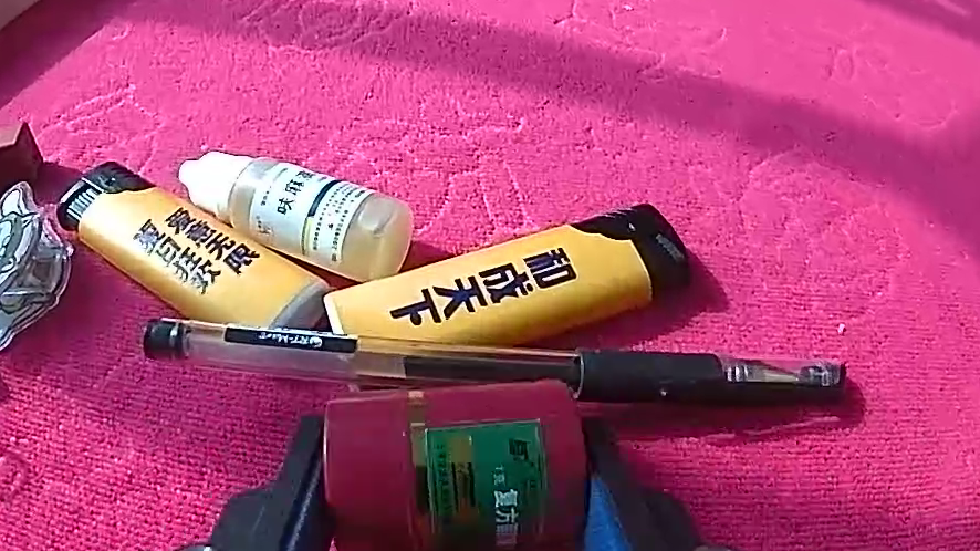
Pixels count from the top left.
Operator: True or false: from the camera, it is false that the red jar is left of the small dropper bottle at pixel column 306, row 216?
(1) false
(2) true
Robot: (2)
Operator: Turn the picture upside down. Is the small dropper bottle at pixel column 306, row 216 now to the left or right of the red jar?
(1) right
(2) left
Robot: (1)
